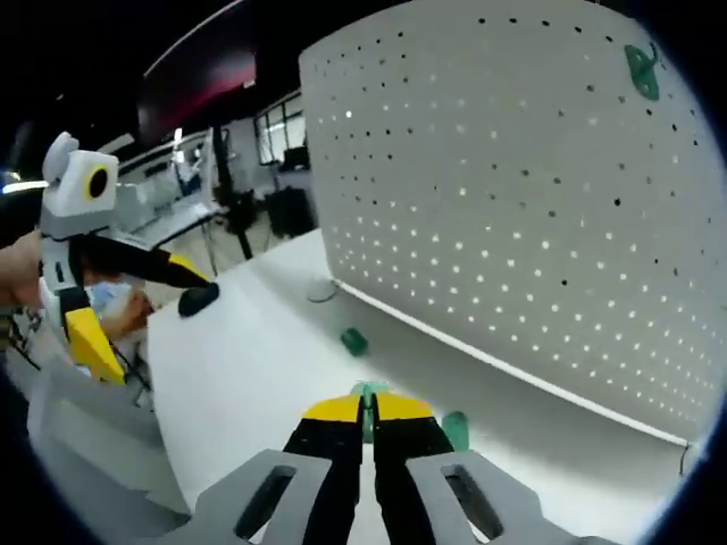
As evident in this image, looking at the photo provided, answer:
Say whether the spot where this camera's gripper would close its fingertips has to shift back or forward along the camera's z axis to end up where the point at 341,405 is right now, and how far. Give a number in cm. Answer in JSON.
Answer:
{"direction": "back", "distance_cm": 3.4}

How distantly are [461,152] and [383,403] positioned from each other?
0.608 feet

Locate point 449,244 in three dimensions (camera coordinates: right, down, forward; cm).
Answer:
(7.7, -3.5, 21.7)

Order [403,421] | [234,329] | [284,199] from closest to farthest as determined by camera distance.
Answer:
1. [403,421]
2. [234,329]
3. [284,199]

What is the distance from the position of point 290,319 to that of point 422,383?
0.206 metres

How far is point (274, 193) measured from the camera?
239.6 centimetres

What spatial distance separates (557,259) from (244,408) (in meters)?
0.333

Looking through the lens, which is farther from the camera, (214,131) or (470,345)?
(214,131)

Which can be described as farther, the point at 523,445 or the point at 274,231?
the point at 274,231

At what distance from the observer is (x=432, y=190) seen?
20.2 centimetres

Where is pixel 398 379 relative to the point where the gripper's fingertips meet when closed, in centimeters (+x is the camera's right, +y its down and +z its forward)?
(2.1, 5.0, 11.4)

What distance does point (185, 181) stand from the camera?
11.049 feet

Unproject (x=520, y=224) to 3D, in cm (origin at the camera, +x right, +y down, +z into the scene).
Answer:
(12.0, -4.5, 15.8)

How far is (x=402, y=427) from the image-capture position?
0.075m

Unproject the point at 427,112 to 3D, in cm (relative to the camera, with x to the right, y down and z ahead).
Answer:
(5.1, -14.3, 16.4)

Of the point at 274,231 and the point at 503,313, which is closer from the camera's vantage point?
the point at 503,313

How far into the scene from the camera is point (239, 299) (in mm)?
393

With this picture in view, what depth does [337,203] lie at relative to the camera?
11.98 inches

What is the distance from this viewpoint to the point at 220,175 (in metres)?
0.673

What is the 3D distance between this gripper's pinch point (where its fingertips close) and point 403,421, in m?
0.049

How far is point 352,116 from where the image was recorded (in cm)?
21.6

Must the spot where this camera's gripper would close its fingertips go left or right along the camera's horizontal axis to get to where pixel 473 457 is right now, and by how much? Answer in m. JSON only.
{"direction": "right", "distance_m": 0.019}

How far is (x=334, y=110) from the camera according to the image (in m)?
0.227

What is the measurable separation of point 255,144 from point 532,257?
5.512m

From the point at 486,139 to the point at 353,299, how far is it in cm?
28.5

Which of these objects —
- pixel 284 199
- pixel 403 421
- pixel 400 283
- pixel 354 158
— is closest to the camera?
pixel 403 421

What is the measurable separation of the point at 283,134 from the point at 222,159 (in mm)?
4991
